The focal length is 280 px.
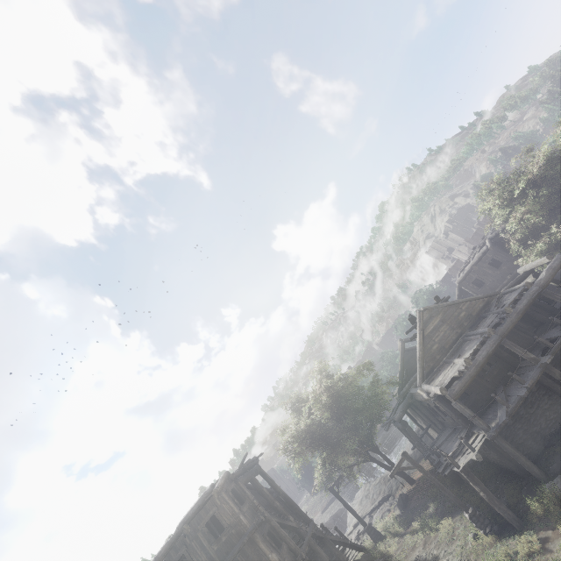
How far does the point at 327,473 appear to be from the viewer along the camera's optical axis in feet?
90.2

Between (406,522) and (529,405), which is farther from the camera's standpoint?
(406,522)

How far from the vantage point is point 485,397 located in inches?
651

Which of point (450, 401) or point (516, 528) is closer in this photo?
point (516, 528)

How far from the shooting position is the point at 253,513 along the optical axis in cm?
1608

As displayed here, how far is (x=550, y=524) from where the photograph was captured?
11352 millimetres

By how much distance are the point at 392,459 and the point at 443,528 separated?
3526 cm

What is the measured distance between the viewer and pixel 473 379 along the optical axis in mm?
15484

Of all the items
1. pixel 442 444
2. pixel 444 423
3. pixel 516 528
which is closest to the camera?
pixel 516 528

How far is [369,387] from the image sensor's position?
27.3 metres

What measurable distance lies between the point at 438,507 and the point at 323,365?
13.3 meters

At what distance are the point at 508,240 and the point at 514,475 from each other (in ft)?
62.2

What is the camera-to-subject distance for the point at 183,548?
48.1 feet

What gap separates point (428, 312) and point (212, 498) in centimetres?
1765

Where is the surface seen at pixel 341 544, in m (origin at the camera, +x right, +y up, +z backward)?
(4.40, -19.08, -20.25)

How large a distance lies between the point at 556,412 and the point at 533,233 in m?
16.2

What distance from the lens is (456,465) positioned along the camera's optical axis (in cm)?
1384

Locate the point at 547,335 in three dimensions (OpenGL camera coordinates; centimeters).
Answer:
(1558, -320, -1638)

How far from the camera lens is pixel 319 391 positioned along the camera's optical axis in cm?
2459

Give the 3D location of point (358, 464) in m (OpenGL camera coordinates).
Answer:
(6.86, -16.24, -24.81)

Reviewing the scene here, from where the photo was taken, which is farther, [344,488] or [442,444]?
[344,488]

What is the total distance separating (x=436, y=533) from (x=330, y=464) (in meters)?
9.30

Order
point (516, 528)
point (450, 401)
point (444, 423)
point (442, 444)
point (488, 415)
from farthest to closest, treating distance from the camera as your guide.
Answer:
point (444, 423), point (442, 444), point (450, 401), point (488, 415), point (516, 528)
